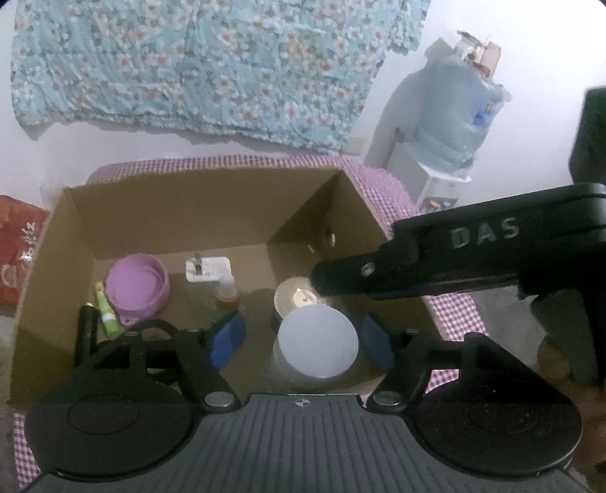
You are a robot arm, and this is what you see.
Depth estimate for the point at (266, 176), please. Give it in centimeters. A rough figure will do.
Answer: 28 centimetres
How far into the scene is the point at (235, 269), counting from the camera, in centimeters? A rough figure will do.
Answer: 33 centimetres
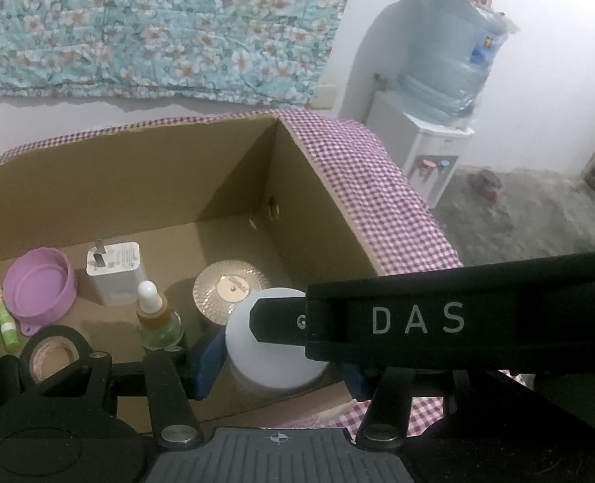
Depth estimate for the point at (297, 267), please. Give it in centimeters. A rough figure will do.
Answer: 29 centimetres
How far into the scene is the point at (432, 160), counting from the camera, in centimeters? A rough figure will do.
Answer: 98 centimetres
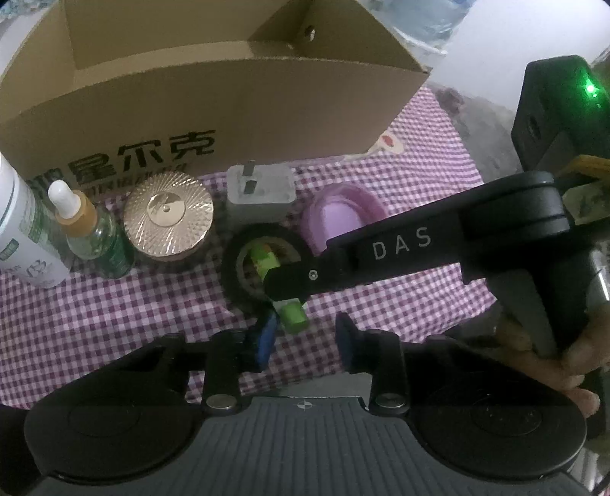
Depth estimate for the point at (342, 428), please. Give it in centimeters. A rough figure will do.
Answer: 5 centimetres
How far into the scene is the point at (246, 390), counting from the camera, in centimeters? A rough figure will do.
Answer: 16 centimetres
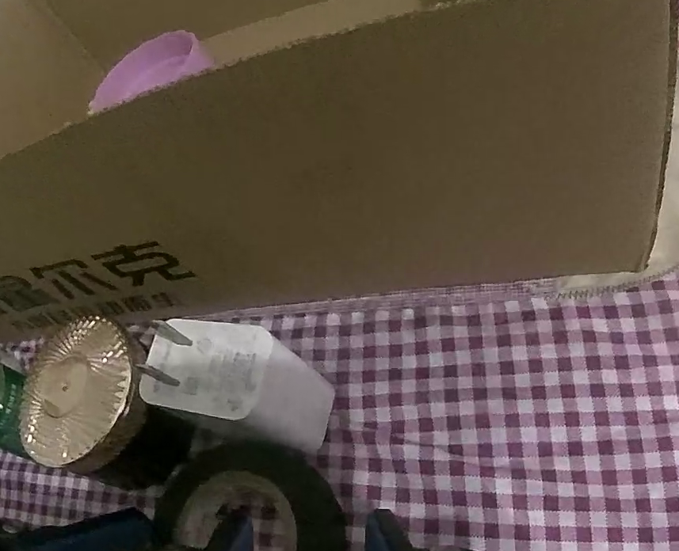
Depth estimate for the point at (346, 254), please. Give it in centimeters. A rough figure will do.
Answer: 19 centimetres
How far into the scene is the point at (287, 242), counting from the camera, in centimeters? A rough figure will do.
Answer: 18 centimetres
